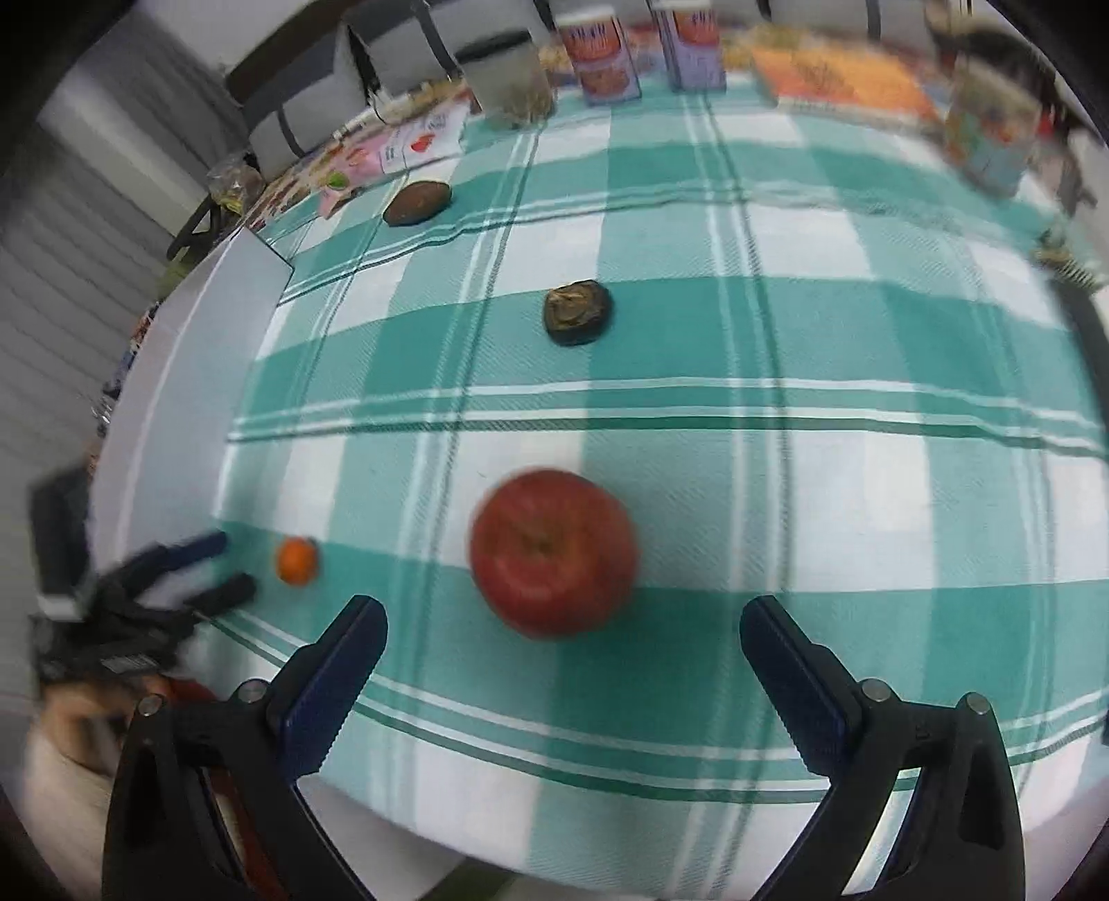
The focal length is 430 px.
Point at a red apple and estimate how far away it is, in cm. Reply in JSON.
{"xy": [552, 543], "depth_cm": 14.6}
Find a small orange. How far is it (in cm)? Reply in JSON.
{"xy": [298, 558], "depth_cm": 23.2}
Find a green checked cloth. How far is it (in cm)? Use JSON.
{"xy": [833, 402], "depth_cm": 17.8}
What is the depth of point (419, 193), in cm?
31.0
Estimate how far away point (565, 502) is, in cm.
15.2
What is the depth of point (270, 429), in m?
0.315
